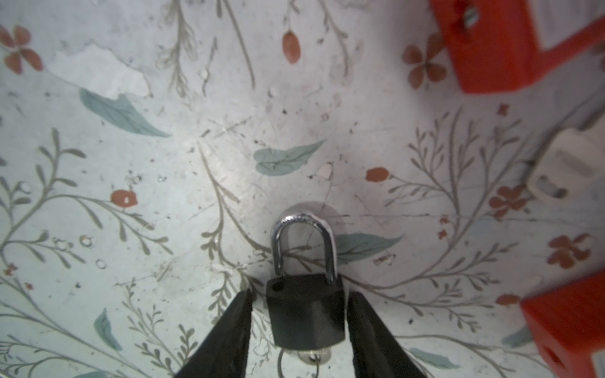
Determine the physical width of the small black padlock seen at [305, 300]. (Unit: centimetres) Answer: Approximately 3.0 cm.
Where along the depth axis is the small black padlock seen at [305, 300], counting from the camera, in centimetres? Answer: Approximately 8.2 cm.
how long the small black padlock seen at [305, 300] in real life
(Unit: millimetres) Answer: Approximately 53 mm.
